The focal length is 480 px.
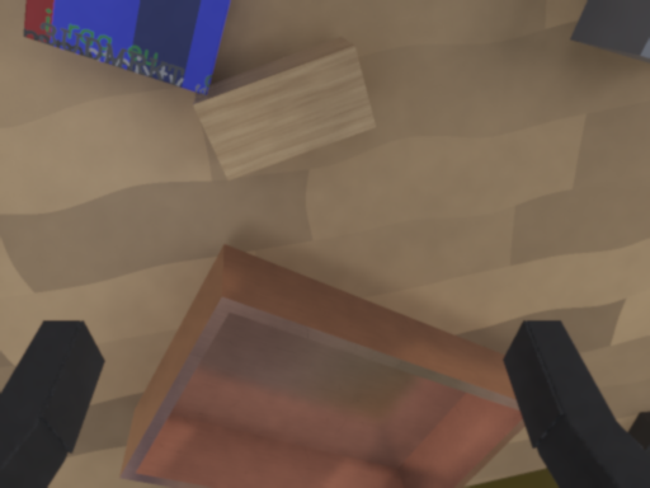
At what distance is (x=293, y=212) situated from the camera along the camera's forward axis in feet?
0.83

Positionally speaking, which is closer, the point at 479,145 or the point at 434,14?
the point at 434,14

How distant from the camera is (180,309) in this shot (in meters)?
0.27

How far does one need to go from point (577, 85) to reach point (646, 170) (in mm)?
77

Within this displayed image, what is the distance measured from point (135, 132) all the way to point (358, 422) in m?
0.24

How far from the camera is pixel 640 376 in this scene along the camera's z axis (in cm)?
37.4

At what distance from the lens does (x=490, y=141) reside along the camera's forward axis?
0.823ft

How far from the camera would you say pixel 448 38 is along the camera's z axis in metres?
0.22

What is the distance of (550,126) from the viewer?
0.827ft

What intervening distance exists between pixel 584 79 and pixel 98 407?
0.34m

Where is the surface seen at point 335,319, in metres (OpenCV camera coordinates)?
(0.006, 0.040, 0.252)

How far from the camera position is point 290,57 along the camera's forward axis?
0.21m

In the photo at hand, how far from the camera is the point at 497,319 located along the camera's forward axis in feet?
1.04

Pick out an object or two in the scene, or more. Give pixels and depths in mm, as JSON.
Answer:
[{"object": "block", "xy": [286, 107], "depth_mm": 197}, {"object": "tray", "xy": [314, 392], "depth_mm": 319}]

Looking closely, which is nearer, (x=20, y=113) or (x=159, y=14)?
(x=159, y=14)

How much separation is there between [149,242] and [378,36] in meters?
0.15

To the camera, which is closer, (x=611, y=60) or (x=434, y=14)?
(x=434, y=14)

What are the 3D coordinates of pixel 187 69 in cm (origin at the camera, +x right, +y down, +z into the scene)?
(-5.5, -6.9, 18.9)
